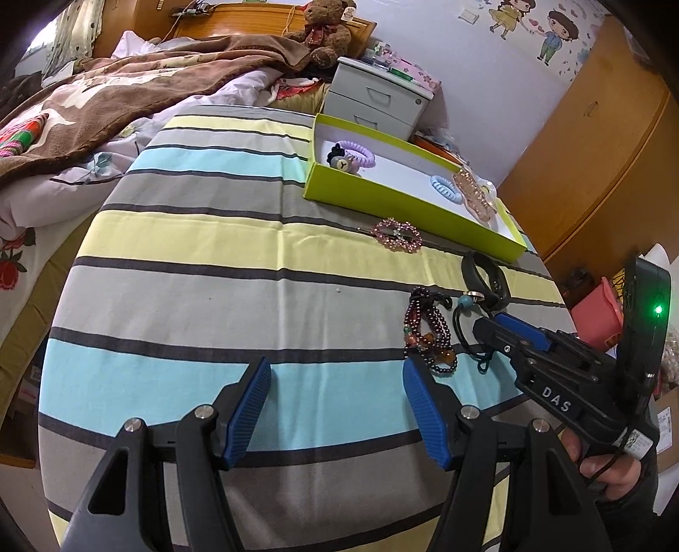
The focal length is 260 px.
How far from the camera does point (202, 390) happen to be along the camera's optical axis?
0.345 ft

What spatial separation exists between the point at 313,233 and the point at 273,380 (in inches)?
4.24

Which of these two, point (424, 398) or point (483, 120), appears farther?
point (483, 120)

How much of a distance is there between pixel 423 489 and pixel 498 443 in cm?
7.6

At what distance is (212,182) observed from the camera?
0.603ft

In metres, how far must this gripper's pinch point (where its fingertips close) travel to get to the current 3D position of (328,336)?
0.018

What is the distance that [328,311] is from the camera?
0.154 m

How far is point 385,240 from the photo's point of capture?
206 mm

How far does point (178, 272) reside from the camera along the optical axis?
133mm

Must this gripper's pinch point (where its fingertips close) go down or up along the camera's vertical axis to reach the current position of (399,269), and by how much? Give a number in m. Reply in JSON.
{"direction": "up", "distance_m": 0.052}

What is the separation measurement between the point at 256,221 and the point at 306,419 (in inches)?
5.24

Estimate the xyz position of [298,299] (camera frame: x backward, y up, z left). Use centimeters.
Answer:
(-15.1, -0.4, 2.2)

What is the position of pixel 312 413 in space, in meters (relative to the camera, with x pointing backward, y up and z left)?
(-0.117, -0.059, 0.011)

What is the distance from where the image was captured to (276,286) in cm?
15.2

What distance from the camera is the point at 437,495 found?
0.107 m

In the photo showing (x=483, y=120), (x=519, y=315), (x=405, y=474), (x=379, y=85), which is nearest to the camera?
(x=405, y=474)

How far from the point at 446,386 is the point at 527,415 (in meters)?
0.155

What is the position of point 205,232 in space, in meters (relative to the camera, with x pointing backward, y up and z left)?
(-0.154, 0.039, 0.086)

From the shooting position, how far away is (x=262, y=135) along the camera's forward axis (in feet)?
0.830

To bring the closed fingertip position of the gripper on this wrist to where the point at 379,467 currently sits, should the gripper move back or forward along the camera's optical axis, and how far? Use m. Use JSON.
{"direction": "back", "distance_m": 0.020}

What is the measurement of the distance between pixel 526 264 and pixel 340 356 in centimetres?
33.1

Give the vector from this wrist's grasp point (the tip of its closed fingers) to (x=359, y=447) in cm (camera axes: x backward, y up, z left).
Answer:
(1.7, -4.3, -1.2)

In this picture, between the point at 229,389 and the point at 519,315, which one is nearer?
the point at 229,389

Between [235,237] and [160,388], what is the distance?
105 millimetres

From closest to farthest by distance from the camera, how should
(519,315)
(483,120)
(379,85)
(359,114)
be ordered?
(519,315), (379,85), (359,114), (483,120)

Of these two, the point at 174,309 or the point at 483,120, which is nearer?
the point at 174,309

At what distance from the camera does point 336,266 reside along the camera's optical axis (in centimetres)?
17.6
